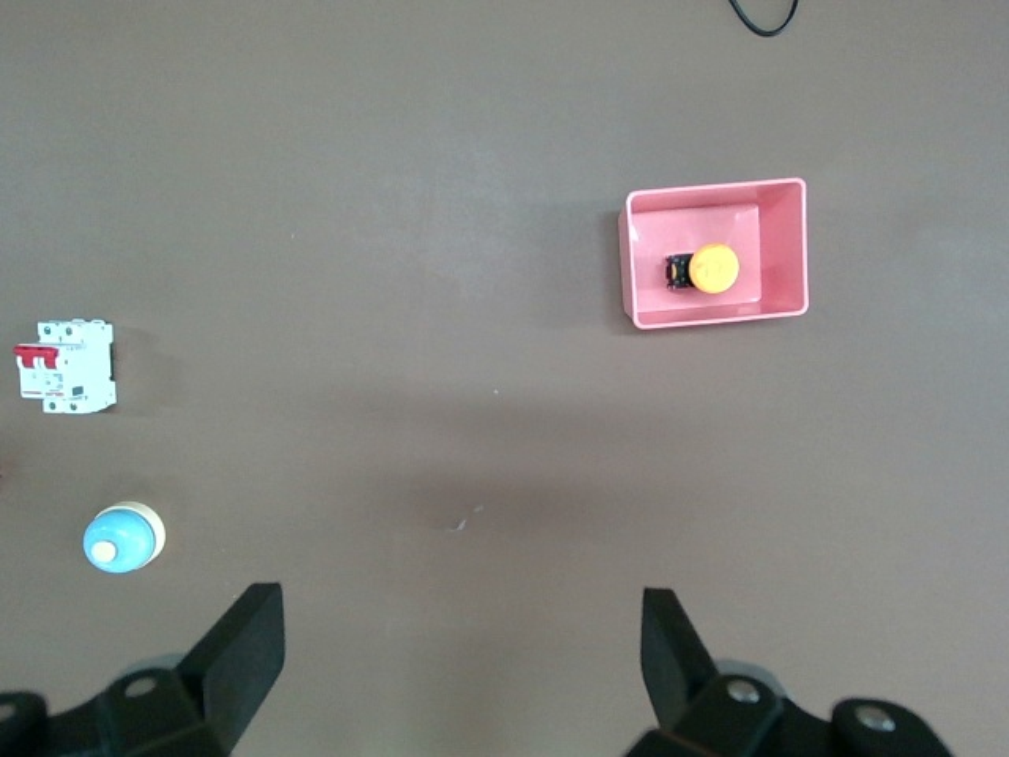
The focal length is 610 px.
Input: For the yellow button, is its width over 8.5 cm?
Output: no
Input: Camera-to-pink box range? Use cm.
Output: 54.7 cm
